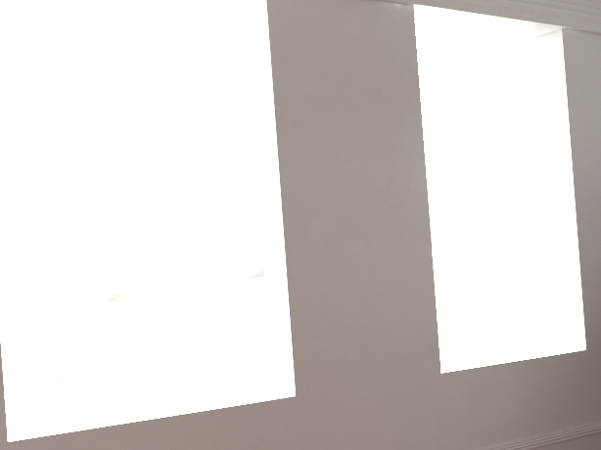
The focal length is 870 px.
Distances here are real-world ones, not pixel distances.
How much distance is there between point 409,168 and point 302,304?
138 centimetres

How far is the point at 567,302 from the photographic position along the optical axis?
24.4 feet

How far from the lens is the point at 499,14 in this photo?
7.02 m

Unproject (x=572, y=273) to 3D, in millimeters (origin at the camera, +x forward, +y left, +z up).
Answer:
(7401, -2353, -418)

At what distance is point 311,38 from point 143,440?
9.59 ft

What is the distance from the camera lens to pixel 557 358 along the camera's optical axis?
7.08 meters

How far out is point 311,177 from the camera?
5991 millimetres

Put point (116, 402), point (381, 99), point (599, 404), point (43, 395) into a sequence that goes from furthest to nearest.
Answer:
point (43, 395) > point (116, 402) > point (599, 404) > point (381, 99)

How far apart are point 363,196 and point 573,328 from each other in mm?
2512

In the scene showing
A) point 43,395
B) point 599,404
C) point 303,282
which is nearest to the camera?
point 303,282

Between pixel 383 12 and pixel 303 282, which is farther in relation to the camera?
pixel 383 12

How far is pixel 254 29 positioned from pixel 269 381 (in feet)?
43.5

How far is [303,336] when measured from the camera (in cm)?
583

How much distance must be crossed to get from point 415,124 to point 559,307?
2.29 m

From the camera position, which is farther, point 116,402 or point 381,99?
point 116,402

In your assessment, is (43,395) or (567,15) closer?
(567,15)

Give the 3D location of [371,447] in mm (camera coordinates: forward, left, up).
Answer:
(6033, -500, -1571)

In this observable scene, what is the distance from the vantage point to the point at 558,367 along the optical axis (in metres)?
7.08

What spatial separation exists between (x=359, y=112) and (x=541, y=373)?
2649 millimetres

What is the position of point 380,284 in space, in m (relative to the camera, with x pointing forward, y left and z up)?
(6.21, -0.57, -0.43)

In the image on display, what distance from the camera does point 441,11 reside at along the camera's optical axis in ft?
22.3

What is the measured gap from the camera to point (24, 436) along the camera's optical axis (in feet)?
16.2

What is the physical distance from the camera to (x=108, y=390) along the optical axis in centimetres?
1908
